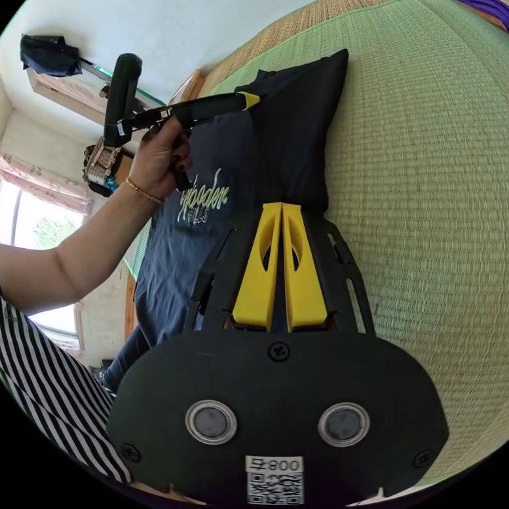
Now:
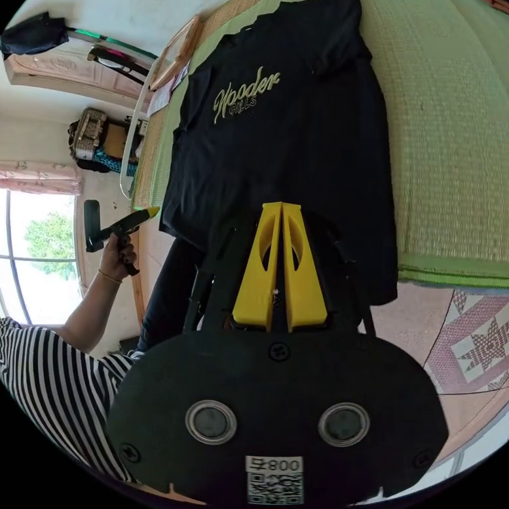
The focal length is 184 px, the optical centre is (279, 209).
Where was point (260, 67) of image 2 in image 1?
[218, 168]
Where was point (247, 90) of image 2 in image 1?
[204, 195]
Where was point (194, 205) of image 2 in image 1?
[154, 300]
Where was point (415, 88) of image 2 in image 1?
[378, 277]
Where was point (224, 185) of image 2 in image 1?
[172, 299]
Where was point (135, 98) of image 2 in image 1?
hidden
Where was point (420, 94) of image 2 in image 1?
[382, 291]
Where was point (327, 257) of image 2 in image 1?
on the gripper
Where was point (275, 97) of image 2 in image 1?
[218, 222]
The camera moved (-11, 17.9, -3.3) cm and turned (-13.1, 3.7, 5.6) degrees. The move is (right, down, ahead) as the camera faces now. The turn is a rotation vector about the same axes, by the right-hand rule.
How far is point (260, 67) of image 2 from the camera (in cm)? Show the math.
Same point in image 1: (218, 168)
Lens distortion: too large to triangulate
Estimated depth ≈ 34.7 cm
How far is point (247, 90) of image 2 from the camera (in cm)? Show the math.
Same point in image 1: (204, 195)
Lens distortion: too large to triangulate
Estimated depth ≈ 36.6 cm
